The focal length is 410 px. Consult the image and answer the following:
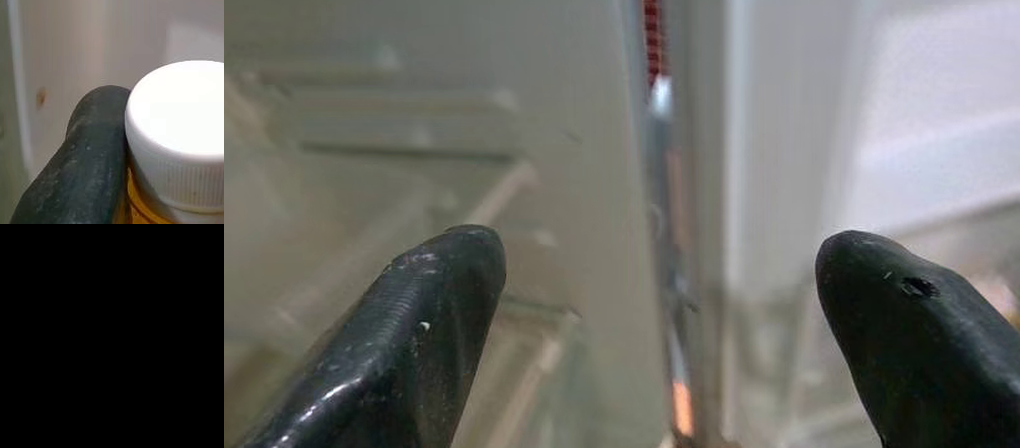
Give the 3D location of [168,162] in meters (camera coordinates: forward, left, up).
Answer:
(0.065, -0.009, -0.008)

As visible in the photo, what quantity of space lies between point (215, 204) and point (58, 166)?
2.7cm

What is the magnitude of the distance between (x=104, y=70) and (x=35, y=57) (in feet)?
0.234

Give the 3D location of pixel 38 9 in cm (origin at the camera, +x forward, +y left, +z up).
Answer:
(26.2, 4.6, 6.5)

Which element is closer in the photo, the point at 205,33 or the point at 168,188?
the point at 168,188

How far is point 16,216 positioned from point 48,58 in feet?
0.766

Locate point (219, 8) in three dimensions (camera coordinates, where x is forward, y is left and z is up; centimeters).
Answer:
(26.5, -7.3, 7.0)

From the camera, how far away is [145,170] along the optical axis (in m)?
0.070

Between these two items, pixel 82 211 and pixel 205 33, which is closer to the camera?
pixel 82 211

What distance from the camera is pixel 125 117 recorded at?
7.4cm

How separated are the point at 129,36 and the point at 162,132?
25.2cm

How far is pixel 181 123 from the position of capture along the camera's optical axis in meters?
0.069

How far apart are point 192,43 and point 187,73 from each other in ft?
0.724

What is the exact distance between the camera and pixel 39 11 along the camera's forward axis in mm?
263

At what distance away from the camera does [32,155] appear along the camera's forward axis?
0.328m

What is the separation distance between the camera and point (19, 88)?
28.8 cm

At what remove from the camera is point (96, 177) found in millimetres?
64

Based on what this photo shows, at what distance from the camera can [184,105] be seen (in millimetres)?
72

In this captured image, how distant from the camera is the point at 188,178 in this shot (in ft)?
0.215
